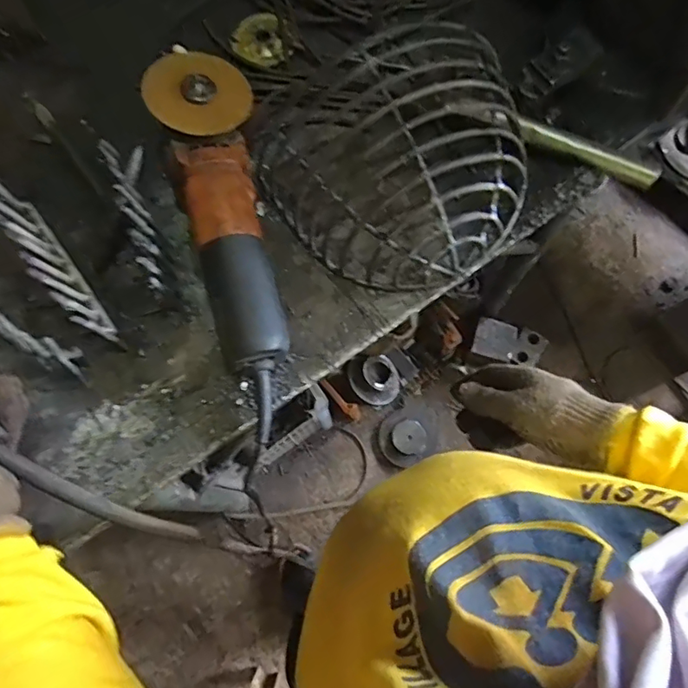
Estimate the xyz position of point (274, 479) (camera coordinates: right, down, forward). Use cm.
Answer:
(-17.5, 34.0, 128.8)

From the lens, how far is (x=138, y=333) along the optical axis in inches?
18.64

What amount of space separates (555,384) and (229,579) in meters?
1.062

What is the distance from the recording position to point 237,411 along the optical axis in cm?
44.5

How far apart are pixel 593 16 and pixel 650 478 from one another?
0.415 metres

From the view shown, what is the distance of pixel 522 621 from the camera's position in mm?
230

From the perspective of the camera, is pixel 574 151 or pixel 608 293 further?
pixel 608 293

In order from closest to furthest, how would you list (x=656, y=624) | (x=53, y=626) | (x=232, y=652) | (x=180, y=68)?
(x=656, y=624)
(x=53, y=626)
(x=180, y=68)
(x=232, y=652)

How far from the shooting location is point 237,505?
48.43 inches

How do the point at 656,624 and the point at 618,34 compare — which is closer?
the point at 656,624

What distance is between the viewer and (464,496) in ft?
1.058

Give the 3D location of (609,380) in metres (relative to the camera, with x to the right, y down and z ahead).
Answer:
(0.706, 0.098, 1.366)

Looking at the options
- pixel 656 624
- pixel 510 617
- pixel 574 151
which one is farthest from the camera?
pixel 574 151

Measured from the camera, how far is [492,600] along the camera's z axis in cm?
24.7

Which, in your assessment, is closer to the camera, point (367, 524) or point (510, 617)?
point (510, 617)

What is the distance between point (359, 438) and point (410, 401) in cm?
16.2

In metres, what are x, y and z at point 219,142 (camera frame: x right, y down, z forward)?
(-0.110, -0.178, 0.454)

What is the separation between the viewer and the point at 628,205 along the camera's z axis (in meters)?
1.452

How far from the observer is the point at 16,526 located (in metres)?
0.344

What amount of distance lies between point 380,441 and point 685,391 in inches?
31.29

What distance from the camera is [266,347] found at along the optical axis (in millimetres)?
415

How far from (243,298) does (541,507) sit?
0.884 ft

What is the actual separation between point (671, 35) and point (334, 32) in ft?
1.074
